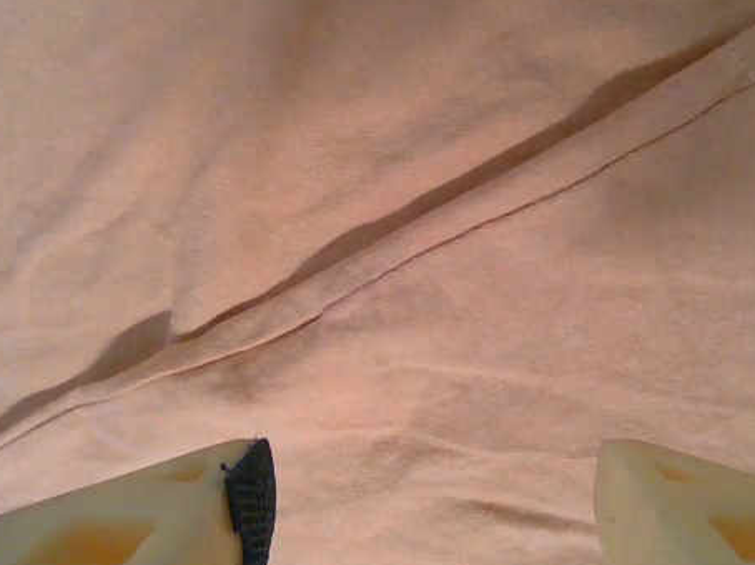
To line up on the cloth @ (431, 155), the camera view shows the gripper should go up.
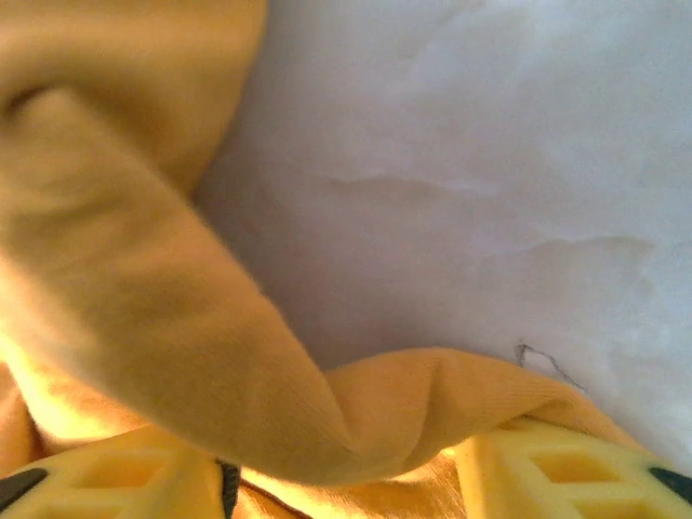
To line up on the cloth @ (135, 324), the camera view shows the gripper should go up.
